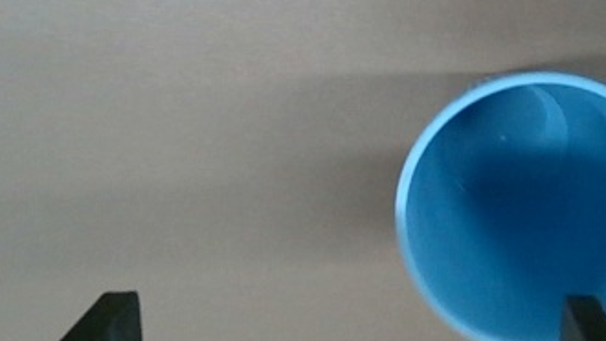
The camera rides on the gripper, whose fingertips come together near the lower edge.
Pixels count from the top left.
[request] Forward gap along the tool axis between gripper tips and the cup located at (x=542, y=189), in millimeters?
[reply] 128
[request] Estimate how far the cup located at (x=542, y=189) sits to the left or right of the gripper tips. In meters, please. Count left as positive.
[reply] -0.070
